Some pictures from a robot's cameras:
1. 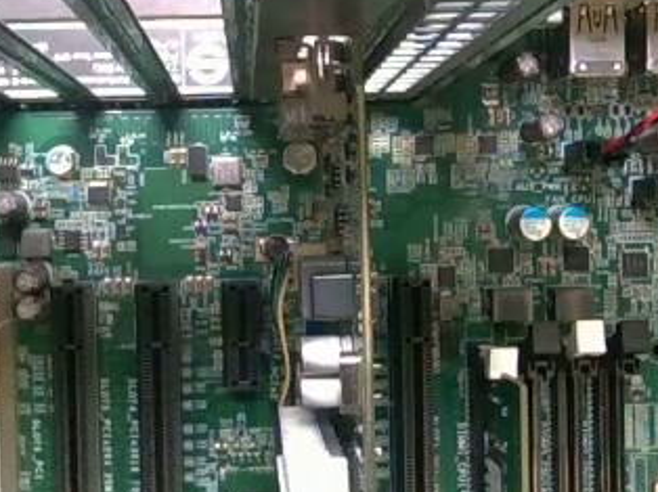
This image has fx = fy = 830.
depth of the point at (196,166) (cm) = 20.2
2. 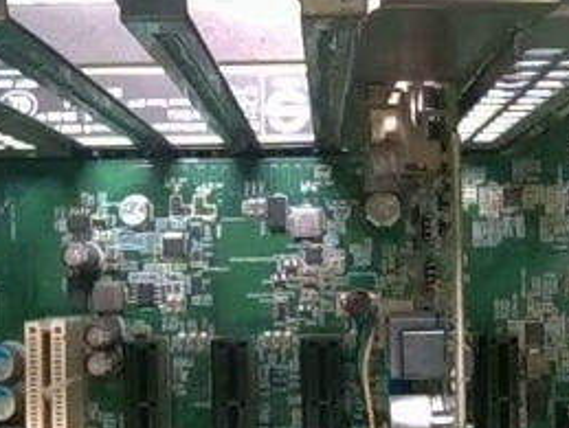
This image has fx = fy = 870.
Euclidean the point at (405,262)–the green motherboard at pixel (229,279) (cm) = 4.2
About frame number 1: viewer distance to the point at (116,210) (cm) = 20.0
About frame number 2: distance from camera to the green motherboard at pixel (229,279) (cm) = 20.7
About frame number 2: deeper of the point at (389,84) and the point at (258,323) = point at (258,323)
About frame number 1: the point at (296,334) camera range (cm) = 20.3
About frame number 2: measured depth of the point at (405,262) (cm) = 20.5
